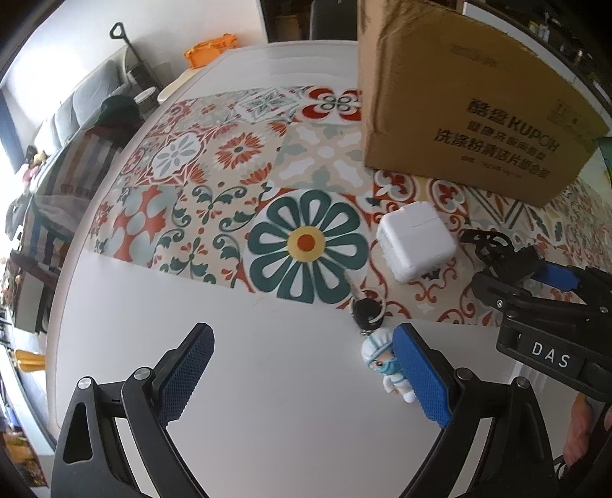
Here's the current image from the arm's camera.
distance camera the point at (460, 215)
(in millimetres) Digits only. 168
Please verify whether the lens is less than 100 millimeters from the point at (347, 236). Yes or no? no
Would you say the point at (186, 437) or the point at (281, 187) is farther from the camera? point at (281, 187)
Give an estimate of the distance between the point at (281, 187) and the point at (461, 169). (in millimetres) Digits only. 161
Give the depth of the point at (461, 169) relative to the camera. (in millimetres) Digits only. 160
distance from camera to the point at (319, 169), in millimetres? Digits only. 198
